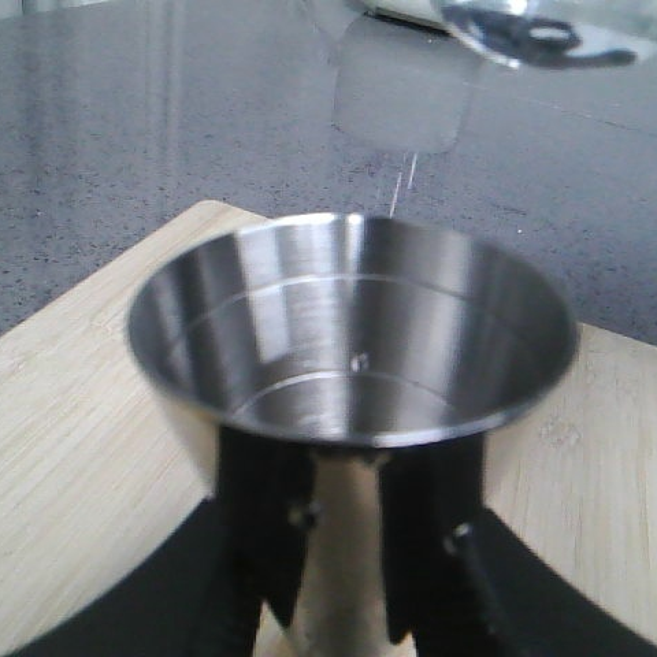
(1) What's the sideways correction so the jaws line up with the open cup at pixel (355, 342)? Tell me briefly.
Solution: Probably 3 millimetres to the right.
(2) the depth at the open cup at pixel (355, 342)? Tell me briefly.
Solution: Around 117 millimetres.
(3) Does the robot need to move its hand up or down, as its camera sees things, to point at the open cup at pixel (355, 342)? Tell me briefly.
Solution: Should be up.
